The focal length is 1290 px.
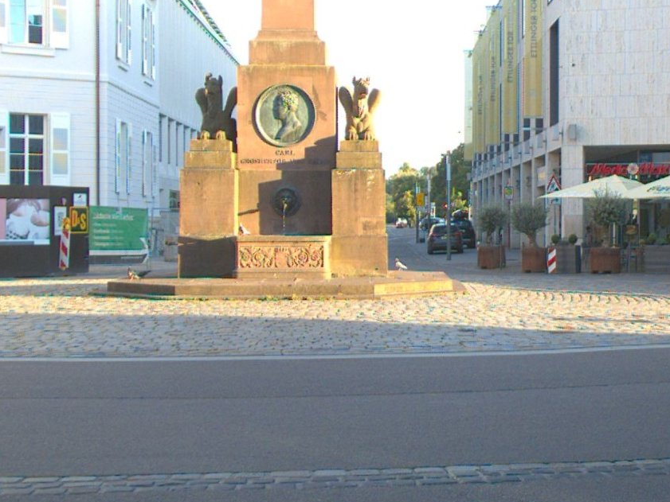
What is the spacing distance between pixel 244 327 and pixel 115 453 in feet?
26.8

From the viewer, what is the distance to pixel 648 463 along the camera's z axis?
7983 mm

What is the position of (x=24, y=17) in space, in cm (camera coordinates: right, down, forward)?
(-1130, -820, 4874)

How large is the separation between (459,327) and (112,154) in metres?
35.7

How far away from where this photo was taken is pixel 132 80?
54.5m

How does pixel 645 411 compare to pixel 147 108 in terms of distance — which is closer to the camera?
pixel 645 411

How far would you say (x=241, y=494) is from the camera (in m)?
7.23

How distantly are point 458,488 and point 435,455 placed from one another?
99cm

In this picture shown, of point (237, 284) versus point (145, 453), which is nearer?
point (145, 453)

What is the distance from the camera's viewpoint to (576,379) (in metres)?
11.6

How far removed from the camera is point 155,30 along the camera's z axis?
59454 mm

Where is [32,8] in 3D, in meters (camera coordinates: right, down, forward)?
(-11.03, -8.53, 48.84)

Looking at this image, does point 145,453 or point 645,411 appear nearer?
point 145,453

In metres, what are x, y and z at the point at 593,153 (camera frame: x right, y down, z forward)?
(11.08, -3.98, 54.63)

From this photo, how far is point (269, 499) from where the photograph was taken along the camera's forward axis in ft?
23.4

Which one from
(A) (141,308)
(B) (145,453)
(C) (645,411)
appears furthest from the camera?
(A) (141,308)

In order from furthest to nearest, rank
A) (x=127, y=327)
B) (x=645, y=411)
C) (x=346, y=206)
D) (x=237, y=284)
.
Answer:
(x=346, y=206)
(x=237, y=284)
(x=127, y=327)
(x=645, y=411)

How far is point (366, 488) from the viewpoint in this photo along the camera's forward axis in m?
7.36

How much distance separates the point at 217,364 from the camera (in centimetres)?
1307

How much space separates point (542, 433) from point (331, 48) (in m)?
15.9

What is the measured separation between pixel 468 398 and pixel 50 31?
4098 centimetres

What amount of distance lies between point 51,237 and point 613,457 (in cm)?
3207

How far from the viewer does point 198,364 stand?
516 inches
